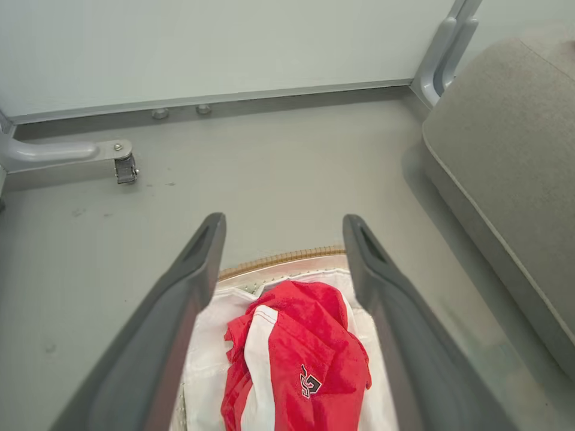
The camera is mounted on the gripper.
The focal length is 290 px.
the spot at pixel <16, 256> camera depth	18in
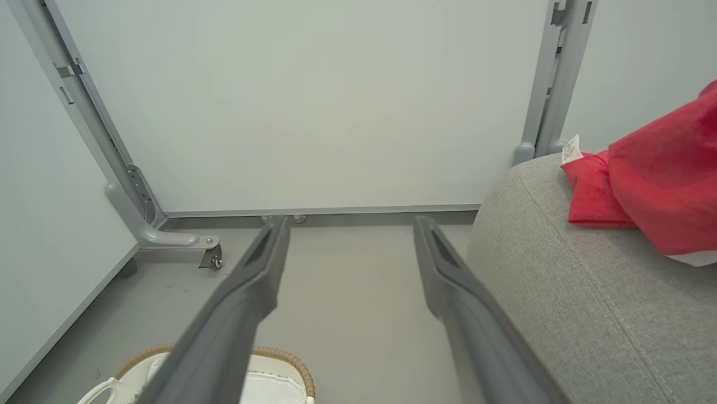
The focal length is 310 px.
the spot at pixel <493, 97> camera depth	25in
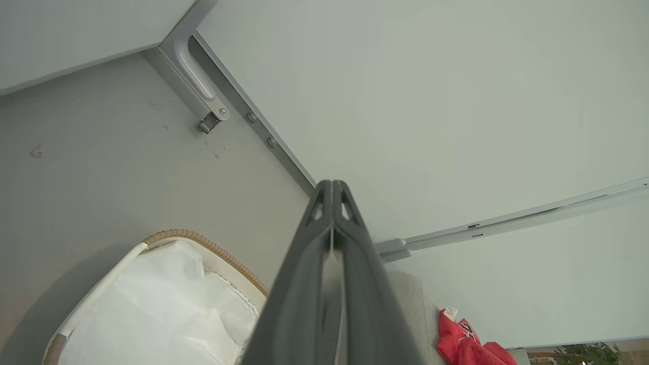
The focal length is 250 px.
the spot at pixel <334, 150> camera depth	30in
